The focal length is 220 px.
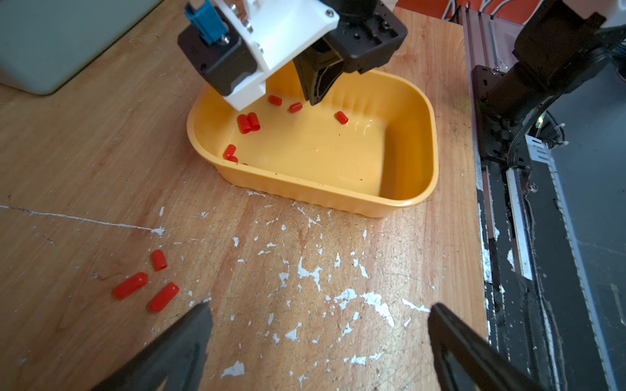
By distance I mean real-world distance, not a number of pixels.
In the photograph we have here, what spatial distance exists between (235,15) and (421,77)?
352mm

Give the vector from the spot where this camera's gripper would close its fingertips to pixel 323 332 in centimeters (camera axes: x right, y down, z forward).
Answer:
(0.7, 7.2, 10.6)

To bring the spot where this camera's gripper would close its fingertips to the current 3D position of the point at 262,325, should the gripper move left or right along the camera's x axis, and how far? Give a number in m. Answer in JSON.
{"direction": "left", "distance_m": 0.048}

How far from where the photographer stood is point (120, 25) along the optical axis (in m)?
0.316

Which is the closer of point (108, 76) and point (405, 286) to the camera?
point (405, 286)

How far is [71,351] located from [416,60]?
55.5cm

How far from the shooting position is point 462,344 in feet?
0.233

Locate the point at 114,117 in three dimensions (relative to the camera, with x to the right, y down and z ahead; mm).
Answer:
(-248, -82, 269)

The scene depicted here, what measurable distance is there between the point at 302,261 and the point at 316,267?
0.015 m

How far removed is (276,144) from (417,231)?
19.7cm

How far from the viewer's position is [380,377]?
19.2cm

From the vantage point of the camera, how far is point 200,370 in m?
0.089

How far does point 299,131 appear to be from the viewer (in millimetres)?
293

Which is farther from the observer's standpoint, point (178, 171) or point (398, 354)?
point (178, 171)

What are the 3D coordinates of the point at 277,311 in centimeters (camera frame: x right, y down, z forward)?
(-3.6, 10.7, 20.3)

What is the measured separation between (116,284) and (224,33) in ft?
0.717

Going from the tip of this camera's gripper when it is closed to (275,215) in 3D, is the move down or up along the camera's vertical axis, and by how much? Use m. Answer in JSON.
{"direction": "up", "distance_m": 0.023}

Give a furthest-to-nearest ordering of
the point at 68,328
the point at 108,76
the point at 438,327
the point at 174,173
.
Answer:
the point at 108,76 > the point at 174,173 > the point at 68,328 > the point at 438,327

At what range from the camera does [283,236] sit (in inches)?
9.19

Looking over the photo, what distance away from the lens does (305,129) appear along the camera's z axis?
296 mm

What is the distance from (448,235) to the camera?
25.8 cm

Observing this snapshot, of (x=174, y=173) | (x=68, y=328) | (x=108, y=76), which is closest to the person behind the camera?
(x=68, y=328)

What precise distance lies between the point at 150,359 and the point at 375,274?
0.659 ft

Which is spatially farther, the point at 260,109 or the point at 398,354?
the point at 260,109

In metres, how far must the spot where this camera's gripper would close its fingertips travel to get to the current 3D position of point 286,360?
0.131

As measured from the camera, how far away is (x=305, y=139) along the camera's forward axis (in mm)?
289

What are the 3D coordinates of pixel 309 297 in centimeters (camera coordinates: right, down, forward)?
(-0.6, 9.8, 21.1)
